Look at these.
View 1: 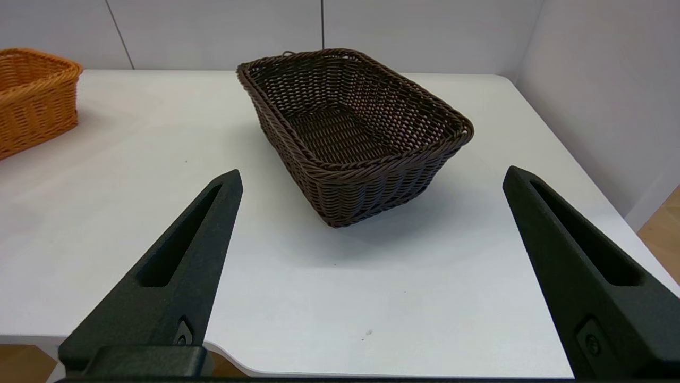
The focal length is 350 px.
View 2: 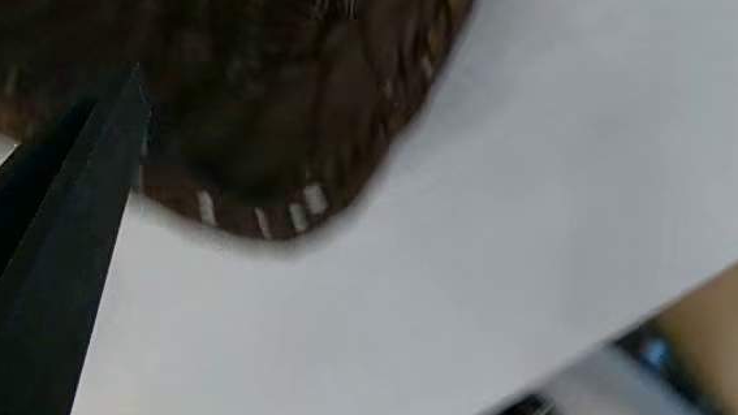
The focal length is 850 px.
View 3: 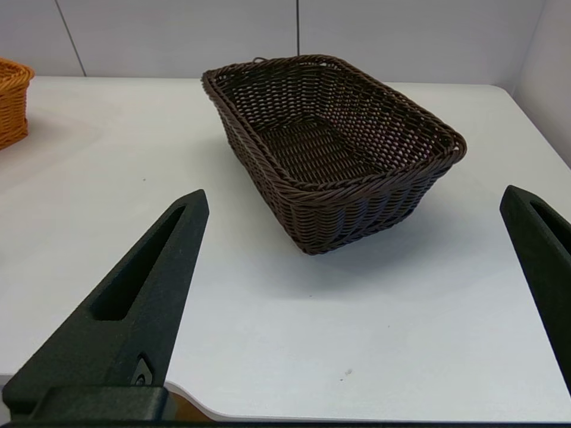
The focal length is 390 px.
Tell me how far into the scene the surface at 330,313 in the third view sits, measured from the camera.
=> 34.6 cm
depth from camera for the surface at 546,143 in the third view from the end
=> 52.4 cm
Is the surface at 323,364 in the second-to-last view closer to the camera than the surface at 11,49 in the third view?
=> Yes
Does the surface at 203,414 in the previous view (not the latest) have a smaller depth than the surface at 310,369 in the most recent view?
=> No
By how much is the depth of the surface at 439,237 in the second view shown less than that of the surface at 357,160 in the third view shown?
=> 13.0 cm
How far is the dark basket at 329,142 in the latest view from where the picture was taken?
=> 54.4 cm
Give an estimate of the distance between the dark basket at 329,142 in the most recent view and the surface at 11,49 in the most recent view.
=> 68.1 cm
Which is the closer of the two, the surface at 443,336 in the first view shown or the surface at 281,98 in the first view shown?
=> The surface at 443,336 in the first view shown
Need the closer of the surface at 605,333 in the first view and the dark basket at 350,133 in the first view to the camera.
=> The surface at 605,333 in the first view
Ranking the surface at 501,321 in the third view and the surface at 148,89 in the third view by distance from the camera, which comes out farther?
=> The surface at 148,89 in the third view
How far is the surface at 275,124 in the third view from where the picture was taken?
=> 57.4 cm
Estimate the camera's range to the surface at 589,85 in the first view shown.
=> 50.2 cm
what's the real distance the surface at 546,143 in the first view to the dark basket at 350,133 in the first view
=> 31.7 cm
